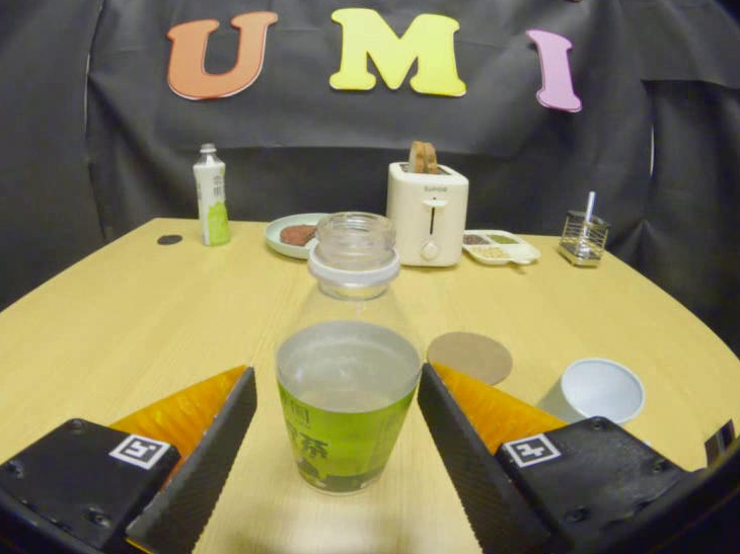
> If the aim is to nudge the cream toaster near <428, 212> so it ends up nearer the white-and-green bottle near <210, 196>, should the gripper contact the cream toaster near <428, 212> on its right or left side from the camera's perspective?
right
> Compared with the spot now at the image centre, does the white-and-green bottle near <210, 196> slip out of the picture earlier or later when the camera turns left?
later
